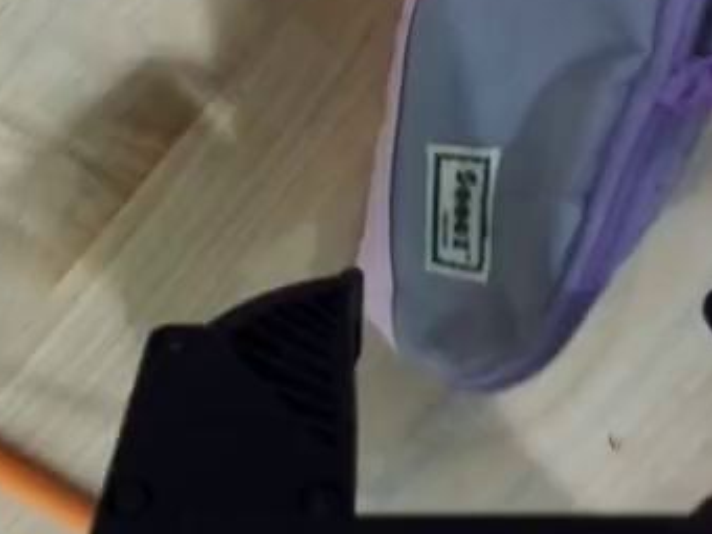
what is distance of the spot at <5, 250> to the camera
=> 9.6 inches
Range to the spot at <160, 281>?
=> 10.2 inches
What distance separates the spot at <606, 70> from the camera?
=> 6.9 inches
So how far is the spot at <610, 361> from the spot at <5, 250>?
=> 9.2 inches
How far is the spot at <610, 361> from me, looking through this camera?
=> 12.5 inches
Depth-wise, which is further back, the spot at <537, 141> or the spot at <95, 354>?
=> the spot at <95, 354>
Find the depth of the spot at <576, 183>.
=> 7.4 inches
